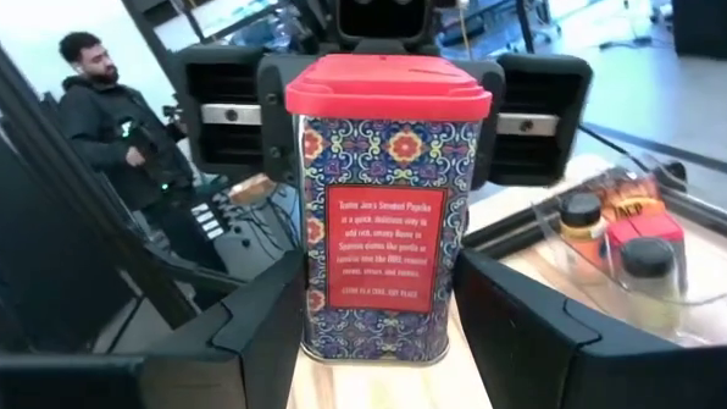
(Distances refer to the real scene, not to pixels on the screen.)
Euclidean pixel column 184, row 21–pixel column 420, row 104 = 4.2 meters
pixel column 25, row 23 camera distance = 1.8 meters
pixel column 655, row 104 camera range = 2.6 meters
pixel column 57, row 266–pixel column 349, row 225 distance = 3.1 meters
pixel column 349, row 225 distance from viewpoint = 0.1 meters
